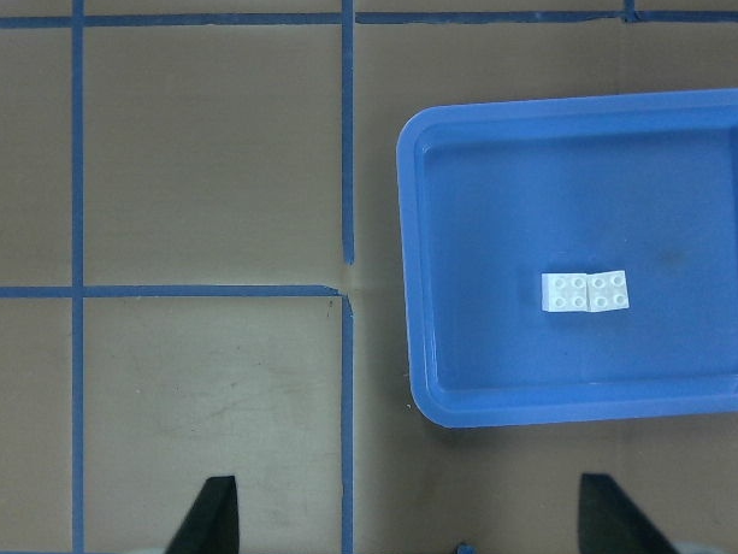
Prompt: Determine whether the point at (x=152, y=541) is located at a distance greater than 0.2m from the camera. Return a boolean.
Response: True

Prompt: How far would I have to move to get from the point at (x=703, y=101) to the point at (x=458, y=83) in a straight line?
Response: Straight line: 0.200m.

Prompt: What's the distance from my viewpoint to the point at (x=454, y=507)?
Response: 0.491m, roughly.

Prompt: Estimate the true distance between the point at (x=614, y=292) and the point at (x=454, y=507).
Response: Somewhere around 0.232m.

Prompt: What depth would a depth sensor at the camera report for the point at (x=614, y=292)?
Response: Depth: 0.469m.

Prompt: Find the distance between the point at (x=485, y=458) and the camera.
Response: Somewhere near 0.490m.

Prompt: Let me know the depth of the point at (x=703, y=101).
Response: It's roughly 0.457m from the lens.

